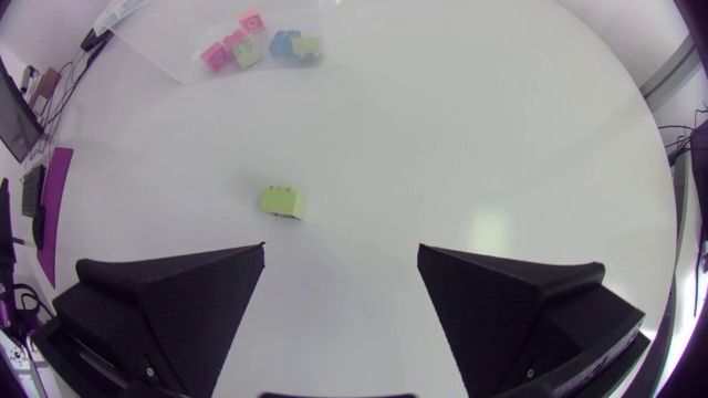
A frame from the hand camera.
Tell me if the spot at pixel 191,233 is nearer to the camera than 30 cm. yes
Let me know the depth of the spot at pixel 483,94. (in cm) approx. 24.7 cm
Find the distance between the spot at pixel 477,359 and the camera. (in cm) approx. 5.5 cm
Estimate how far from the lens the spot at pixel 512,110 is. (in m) approx. 0.239 m
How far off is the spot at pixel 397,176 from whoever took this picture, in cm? approx. 23.2 cm
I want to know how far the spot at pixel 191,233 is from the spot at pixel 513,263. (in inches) approx. 11.1 in
